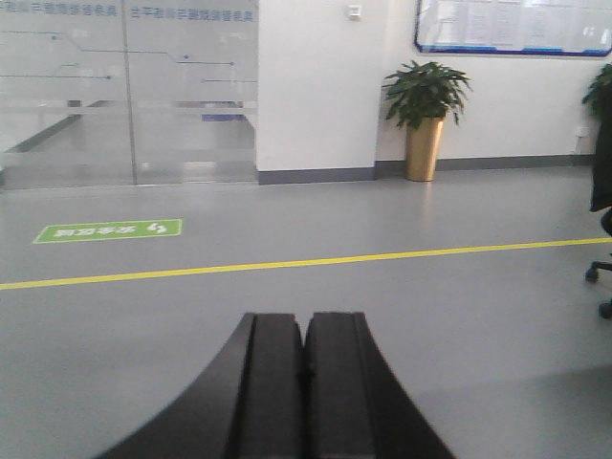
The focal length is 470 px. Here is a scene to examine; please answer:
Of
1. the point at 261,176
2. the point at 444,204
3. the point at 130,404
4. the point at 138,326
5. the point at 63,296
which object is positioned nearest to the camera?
the point at 130,404

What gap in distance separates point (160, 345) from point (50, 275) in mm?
898

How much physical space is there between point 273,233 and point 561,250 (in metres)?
1.69

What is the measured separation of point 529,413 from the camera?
1376mm

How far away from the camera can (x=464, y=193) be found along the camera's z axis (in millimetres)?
3581

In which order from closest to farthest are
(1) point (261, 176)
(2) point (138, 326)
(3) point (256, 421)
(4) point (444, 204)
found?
(3) point (256, 421) < (2) point (138, 326) < (4) point (444, 204) < (1) point (261, 176)

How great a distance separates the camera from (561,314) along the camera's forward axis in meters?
1.98

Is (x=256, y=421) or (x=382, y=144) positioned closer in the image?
(x=256, y=421)

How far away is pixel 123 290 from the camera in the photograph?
2.10 metres

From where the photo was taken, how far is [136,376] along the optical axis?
4.946ft

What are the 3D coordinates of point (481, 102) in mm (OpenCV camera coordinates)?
(1723, -976, 4371)

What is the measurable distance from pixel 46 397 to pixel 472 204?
9.256ft

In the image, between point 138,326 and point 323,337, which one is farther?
point 138,326

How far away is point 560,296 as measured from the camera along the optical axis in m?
2.12

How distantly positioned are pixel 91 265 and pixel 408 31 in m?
3.17

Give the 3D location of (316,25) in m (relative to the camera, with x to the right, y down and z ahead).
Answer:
(0.154, -1.419, 3.647)

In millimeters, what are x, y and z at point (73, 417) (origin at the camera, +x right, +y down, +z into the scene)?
(-651, 613, 1367)

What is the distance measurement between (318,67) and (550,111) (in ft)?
8.07

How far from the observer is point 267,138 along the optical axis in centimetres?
387.6

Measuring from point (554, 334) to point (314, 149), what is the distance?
252.7cm

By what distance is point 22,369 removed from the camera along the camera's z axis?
1615mm

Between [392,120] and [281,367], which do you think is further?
[392,120]

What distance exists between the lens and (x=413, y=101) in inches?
155.92
